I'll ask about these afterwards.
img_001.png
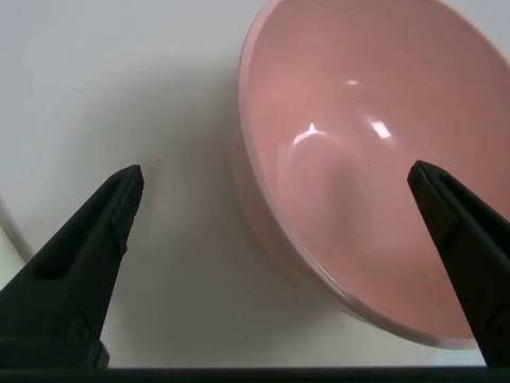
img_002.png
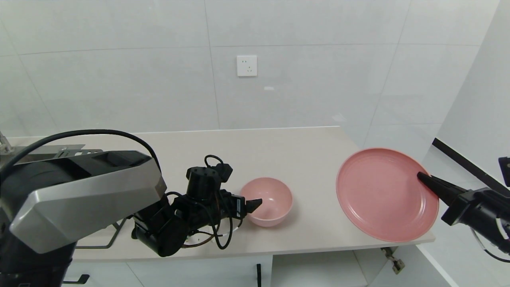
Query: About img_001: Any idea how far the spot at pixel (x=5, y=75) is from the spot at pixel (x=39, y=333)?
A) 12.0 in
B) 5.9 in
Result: B
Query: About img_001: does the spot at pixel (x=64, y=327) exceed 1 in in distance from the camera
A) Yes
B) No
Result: A
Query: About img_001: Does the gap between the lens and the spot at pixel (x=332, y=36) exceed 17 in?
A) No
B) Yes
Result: A
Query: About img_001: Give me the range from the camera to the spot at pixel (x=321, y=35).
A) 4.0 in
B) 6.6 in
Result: B
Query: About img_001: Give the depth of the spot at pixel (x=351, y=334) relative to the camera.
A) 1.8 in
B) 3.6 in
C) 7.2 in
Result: C
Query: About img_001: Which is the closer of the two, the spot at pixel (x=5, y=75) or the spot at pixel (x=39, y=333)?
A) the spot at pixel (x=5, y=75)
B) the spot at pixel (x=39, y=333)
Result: B
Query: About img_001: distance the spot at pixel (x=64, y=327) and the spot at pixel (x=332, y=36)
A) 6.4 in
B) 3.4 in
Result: A
